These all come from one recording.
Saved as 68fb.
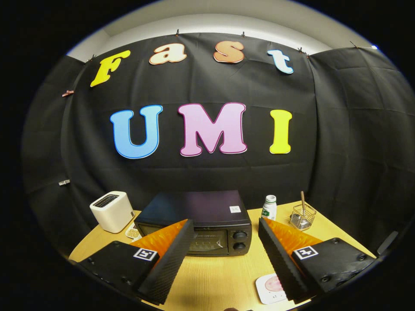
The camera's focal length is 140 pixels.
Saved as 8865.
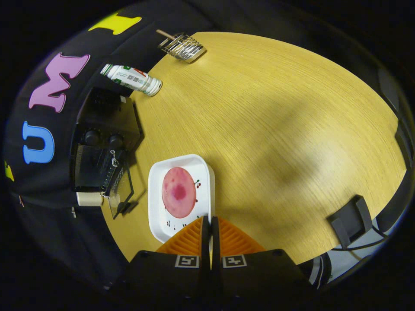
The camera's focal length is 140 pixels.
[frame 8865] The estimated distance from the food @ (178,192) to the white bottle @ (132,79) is 34.9 centimetres.
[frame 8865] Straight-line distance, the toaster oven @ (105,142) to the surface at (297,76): 43.3 centimetres.
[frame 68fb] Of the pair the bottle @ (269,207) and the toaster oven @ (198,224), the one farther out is the bottle.
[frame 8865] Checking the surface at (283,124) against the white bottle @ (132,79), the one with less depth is the surface at (283,124).
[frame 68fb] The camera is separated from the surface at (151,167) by 74.2 centimetres.
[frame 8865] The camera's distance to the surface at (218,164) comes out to 22.1 centimetres.
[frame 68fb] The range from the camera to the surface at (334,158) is 69.0 centimetres.
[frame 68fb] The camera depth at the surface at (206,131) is 74.4 centimetres.
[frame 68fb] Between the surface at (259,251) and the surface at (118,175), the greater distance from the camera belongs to the surface at (118,175).
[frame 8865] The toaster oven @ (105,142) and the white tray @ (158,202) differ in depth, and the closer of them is the white tray.
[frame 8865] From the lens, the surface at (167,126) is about 30.6 centimetres away.
